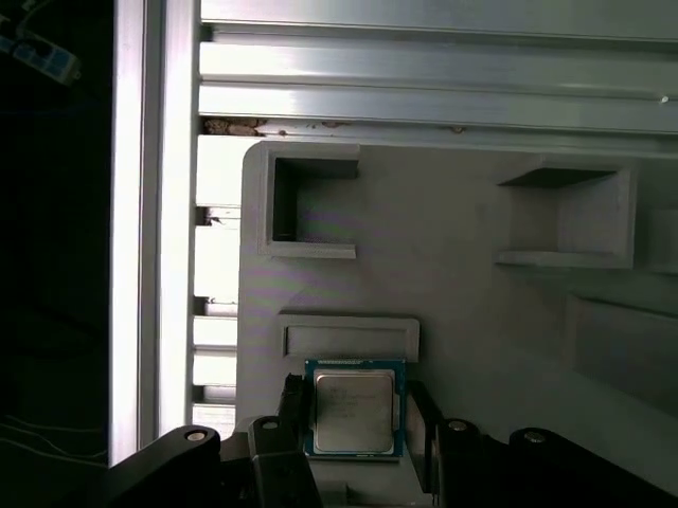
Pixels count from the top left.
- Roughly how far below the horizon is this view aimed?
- Around 89°
